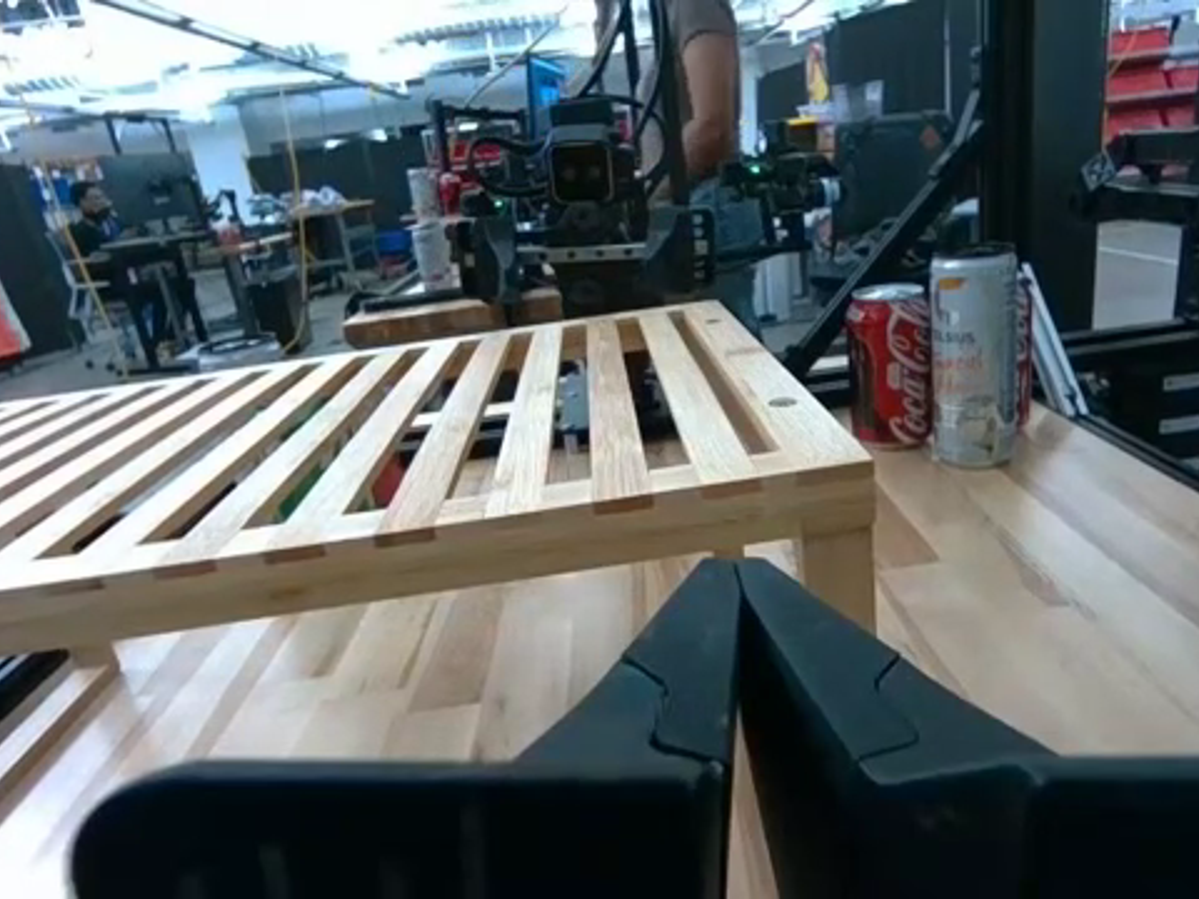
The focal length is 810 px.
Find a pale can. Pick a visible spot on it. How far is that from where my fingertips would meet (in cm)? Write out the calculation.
Where the fingertips would meet: at (739, 598), depth ≈ 11.0 cm
Pale can: at (977, 298), depth ≈ 55.9 cm
Ahead = object depth - fingertip depth = 55.9 - 11.0 = 44.9 cm
Right of the fingertips ≈ 20.7 cm
Down from the fingertips ≈ -12.9 cm
Straight-line distance = √(ahead² + right² + down²) = √(44.9² + 20.7² + (-12.9)²) = 51.1 cm
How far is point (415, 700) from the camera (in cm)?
42.1
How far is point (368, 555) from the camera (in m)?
0.200
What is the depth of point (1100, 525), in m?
0.502
